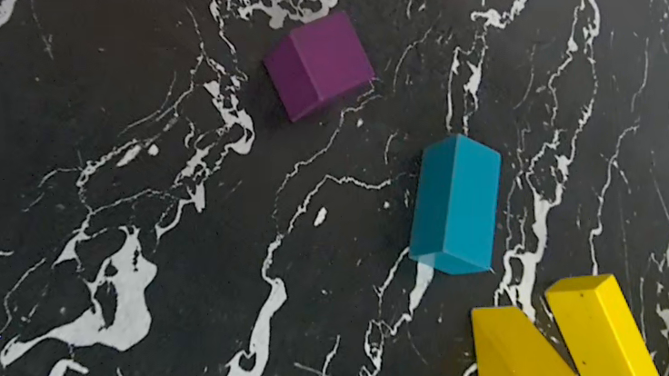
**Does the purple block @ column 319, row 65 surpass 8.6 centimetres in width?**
Nope.

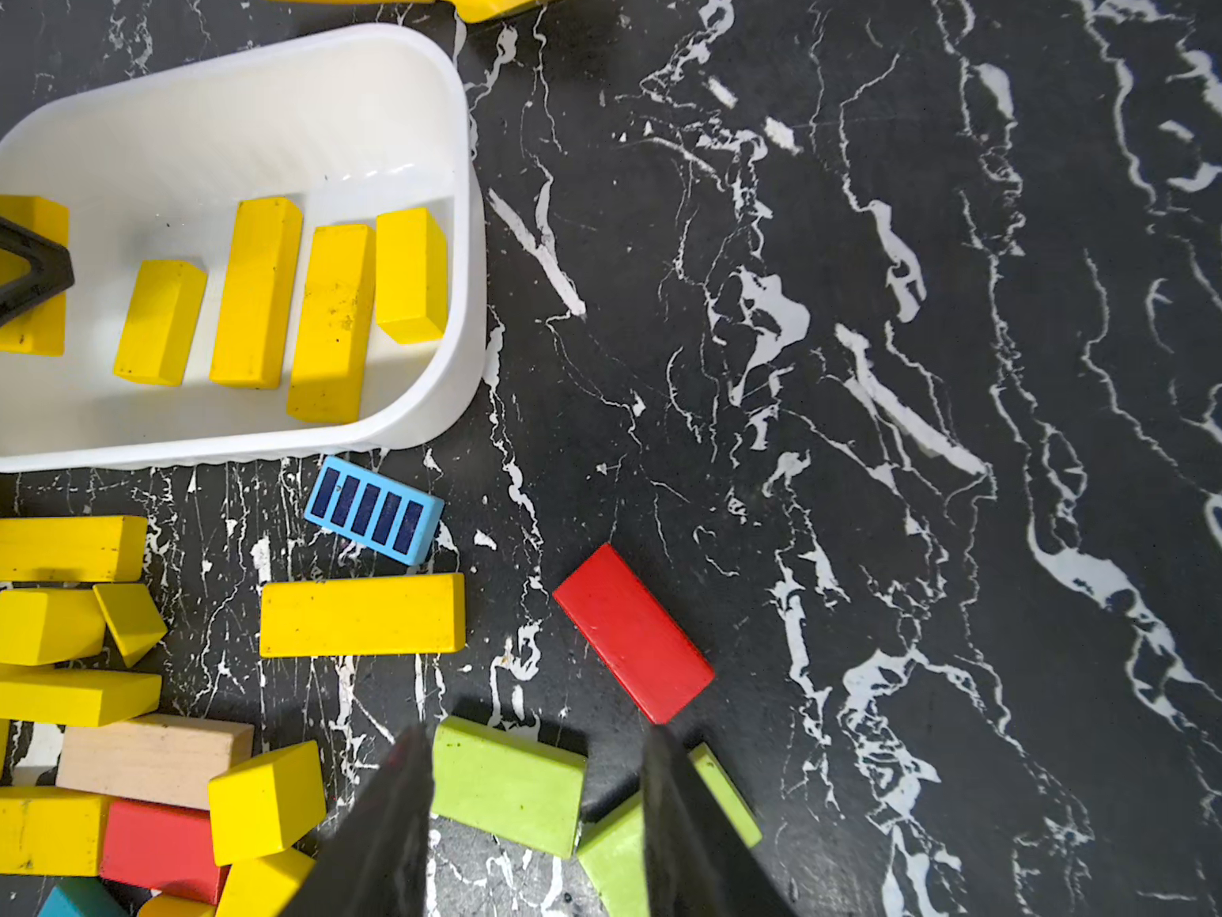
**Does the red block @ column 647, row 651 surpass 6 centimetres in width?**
Nope.

